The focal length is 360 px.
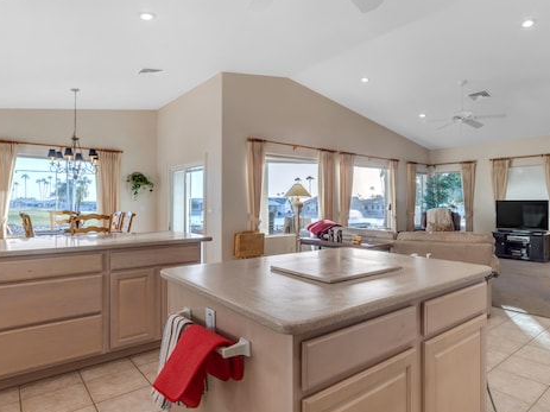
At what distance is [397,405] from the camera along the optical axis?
132cm

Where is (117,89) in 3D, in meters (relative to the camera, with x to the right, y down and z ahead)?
(-2.50, -1.86, 5.77)

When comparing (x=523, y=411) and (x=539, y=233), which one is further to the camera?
(x=539, y=233)

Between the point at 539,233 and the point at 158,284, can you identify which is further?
the point at 539,233

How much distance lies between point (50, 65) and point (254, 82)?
2.76 meters

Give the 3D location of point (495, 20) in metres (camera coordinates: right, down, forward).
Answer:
(2.55, -2.13, 3.94)

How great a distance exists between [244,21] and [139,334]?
3.26m

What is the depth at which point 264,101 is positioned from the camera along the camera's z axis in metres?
5.90

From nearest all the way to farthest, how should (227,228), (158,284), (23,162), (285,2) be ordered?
(158,284) → (285,2) → (227,228) → (23,162)

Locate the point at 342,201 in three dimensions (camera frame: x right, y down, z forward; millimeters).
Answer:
(1375, -99, 7111)

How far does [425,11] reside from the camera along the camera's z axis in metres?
3.84

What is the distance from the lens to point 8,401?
2338 mm

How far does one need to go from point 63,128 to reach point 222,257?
3919 millimetres

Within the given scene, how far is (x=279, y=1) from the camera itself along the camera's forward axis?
3.51 metres

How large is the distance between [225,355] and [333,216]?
6.00m

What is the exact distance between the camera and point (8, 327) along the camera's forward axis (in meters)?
2.40

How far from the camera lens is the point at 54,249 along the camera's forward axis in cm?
252

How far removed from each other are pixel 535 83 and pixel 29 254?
6.70m

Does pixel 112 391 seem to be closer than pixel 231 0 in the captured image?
Yes

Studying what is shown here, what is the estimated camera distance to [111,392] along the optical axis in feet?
7.94

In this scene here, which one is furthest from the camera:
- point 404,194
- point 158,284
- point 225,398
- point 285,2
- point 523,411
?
point 404,194

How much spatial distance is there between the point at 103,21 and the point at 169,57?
1.20 meters

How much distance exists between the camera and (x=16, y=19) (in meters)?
3.32
